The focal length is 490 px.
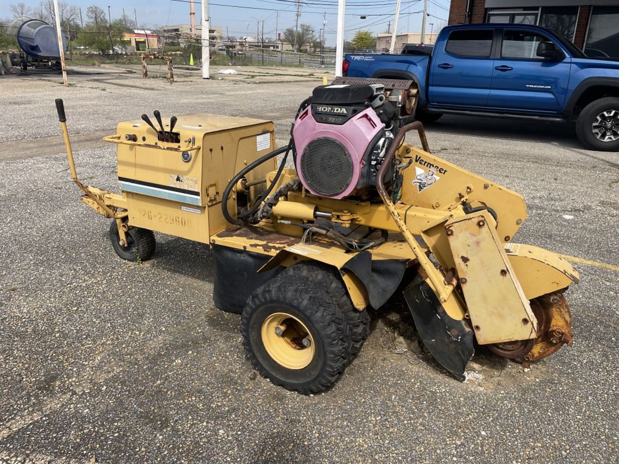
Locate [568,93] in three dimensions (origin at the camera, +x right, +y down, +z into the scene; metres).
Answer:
(4.68, -2.49, 8.91)

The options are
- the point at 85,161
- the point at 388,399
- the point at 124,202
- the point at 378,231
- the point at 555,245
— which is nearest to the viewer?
the point at 388,399

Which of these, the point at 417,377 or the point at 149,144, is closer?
the point at 417,377

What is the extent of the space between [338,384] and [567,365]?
4.86ft

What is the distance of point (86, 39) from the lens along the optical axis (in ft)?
127

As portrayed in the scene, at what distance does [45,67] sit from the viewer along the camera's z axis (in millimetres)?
23781

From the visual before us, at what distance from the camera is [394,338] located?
333 cm

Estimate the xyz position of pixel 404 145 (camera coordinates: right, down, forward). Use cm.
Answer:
(61, -55, 313)

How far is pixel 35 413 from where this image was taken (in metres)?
2.63

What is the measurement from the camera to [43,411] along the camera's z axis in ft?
8.66

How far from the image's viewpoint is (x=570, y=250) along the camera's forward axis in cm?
486

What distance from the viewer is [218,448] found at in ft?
7.96

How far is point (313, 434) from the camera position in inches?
99.1

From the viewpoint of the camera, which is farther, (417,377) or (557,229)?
(557,229)

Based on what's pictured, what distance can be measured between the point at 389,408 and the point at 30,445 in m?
1.84

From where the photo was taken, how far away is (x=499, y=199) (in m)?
3.01

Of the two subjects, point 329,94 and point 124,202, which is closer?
point 329,94

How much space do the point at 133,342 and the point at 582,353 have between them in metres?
2.97

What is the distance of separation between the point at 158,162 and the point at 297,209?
109 cm

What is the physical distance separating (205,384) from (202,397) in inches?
4.5

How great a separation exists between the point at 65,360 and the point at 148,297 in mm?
883

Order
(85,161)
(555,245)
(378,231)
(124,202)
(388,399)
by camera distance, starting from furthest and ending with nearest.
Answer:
(85,161), (555,245), (124,202), (378,231), (388,399)

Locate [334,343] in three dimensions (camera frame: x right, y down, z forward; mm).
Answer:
(133, 593, 2619)
